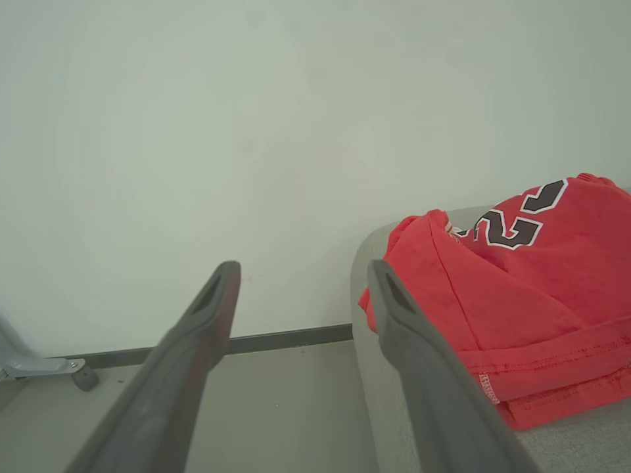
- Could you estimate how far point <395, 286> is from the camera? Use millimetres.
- Approximately 98 millimetres
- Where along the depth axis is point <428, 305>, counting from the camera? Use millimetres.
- Approximately 282 millimetres
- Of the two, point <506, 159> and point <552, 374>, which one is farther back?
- Point <506, 159>
